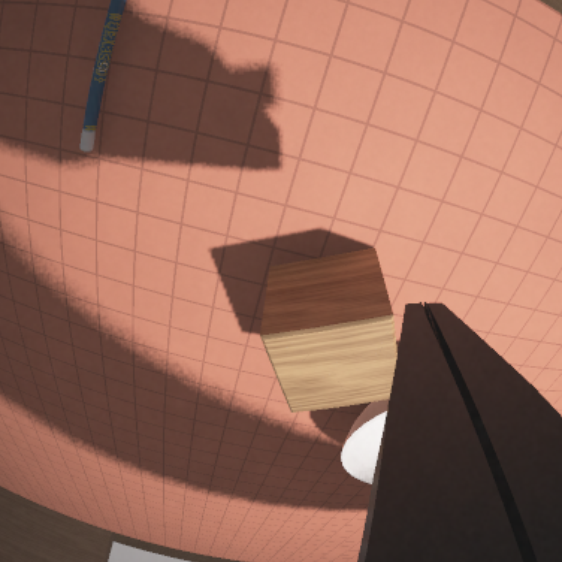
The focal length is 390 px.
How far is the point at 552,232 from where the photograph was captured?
188mm

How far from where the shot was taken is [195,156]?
17.8 cm

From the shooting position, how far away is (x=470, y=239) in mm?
194

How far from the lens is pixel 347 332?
16.1 cm

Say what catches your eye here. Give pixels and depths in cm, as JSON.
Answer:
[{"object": "cube", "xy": [331, 331], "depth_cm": 16.1}, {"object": "pen", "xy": [111, 36], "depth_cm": 14.0}]

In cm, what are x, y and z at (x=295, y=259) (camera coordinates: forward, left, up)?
(20.8, -0.8, 1.1)

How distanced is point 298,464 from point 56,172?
0.302 meters

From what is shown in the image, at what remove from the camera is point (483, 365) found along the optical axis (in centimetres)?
7.7

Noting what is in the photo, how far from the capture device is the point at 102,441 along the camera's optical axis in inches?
13.64

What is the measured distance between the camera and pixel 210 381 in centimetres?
27.2

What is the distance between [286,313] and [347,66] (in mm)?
112

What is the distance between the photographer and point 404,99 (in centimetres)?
15.6

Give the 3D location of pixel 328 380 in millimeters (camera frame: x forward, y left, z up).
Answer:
(179, -21, -46)
